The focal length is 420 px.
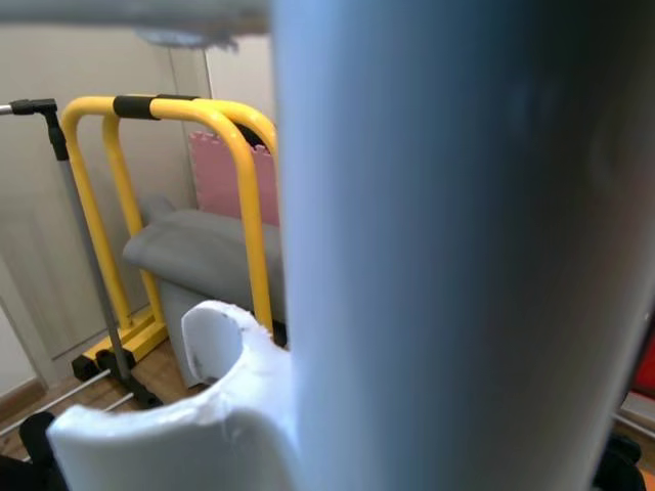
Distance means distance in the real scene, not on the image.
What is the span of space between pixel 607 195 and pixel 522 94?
0.121 ft

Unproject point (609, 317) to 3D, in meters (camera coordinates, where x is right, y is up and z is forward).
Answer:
(0.088, -0.024, 0.131)

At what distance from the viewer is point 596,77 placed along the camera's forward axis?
95 millimetres

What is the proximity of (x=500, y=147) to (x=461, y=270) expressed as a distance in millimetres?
32

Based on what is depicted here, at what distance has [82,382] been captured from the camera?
44.09 inches

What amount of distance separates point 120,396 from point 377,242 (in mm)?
1164

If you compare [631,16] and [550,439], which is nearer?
[631,16]

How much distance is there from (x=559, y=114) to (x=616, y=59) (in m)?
0.016

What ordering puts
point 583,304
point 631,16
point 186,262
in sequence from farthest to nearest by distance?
point 186,262
point 583,304
point 631,16

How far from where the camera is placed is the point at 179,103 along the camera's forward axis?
31.40 inches

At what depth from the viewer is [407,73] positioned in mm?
101

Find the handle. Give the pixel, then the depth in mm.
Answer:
[430,247], 109 mm

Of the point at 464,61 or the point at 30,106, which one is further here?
the point at 30,106

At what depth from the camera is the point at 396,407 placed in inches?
4.89

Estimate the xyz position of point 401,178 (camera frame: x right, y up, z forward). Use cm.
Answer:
(1.9, 1.6, 10.8)

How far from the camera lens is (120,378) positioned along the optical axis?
1.040 metres

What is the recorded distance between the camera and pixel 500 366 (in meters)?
0.117

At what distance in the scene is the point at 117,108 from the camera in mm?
840
